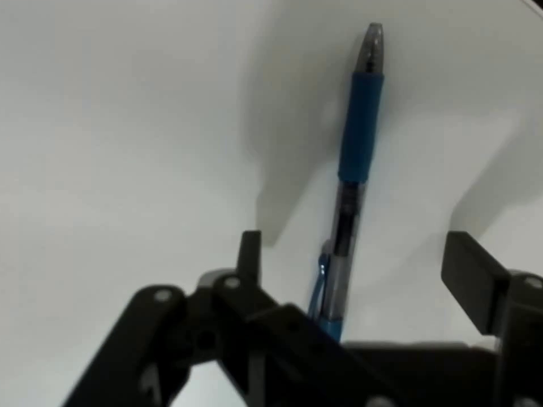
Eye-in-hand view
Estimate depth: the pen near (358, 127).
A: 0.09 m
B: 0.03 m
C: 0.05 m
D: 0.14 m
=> D
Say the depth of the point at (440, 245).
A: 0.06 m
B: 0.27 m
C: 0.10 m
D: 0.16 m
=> D
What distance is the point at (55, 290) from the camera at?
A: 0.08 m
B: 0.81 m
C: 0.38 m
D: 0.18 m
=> D
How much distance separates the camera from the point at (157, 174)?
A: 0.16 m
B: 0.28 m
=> A
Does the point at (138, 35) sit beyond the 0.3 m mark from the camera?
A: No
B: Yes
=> A
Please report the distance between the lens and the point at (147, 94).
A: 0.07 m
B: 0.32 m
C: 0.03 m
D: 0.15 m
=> D
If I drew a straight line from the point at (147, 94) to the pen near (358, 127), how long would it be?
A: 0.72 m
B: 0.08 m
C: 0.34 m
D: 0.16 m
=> B
